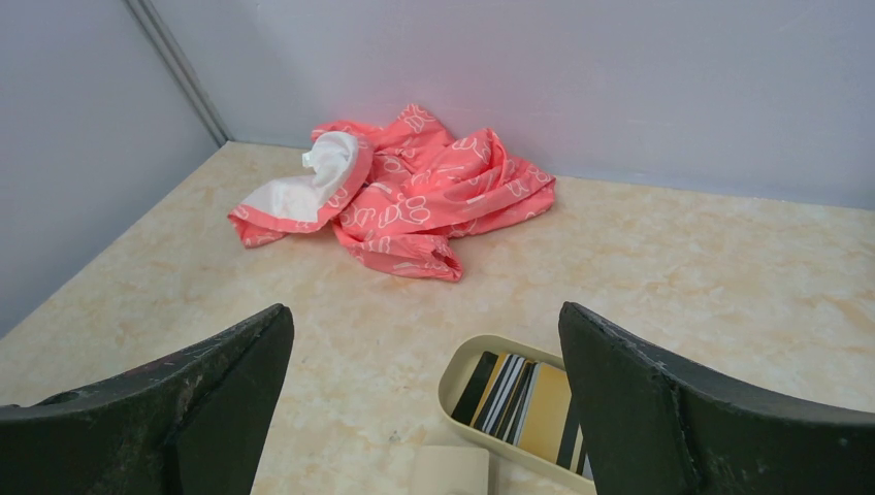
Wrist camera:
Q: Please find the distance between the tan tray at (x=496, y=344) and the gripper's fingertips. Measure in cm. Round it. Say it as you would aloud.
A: thirty-three centimetres
